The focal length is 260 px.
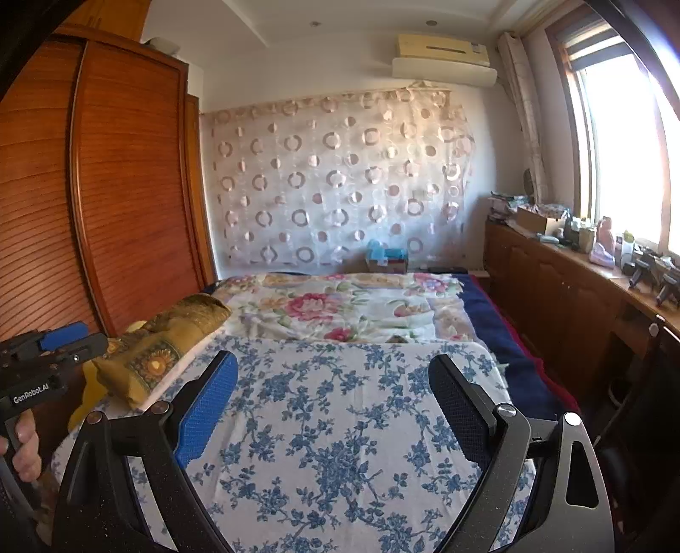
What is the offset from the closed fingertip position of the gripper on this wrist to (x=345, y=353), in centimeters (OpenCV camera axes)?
(2.0, 8.8, 32.0)

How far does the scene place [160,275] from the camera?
1.03 metres

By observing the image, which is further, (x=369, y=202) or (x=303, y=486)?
(x=369, y=202)

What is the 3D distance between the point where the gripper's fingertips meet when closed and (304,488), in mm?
216

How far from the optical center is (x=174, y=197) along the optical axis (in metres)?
1.10

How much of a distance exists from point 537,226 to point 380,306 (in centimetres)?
116.6

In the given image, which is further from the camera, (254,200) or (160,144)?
(254,200)

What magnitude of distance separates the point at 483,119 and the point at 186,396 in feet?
7.95

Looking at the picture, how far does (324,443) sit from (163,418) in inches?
10.68

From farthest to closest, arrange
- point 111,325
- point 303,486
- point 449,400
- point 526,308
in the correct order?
1. point 526,308
2. point 111,325
3. point 303,486
4. point 449,400

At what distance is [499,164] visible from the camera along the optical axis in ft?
5.65

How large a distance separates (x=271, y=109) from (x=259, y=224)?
1017mm

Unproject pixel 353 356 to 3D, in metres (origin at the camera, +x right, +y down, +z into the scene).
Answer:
(0.035, 0.127, 0.441)

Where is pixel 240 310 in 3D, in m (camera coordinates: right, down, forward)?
(-0.449, 0.136, 1.202)

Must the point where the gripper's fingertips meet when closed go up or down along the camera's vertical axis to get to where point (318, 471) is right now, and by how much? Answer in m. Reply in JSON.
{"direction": "down", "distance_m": 0.182}

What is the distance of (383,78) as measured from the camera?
159.7cm

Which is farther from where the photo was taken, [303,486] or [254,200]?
[254,200]

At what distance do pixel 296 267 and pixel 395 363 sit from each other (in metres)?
1.92

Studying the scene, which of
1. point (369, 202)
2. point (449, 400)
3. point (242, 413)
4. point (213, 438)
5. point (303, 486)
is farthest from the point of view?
point (369, 202)

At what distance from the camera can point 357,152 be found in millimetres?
1866

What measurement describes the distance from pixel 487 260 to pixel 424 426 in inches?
82.40

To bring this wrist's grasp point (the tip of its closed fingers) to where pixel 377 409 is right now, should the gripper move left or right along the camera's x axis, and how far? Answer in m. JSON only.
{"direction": "right", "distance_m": 0.059}

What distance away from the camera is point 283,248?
2222mm

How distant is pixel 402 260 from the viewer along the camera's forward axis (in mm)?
1935

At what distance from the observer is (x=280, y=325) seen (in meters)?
1.06

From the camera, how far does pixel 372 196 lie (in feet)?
6.52

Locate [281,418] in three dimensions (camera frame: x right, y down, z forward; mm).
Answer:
(-71, 187, 322)
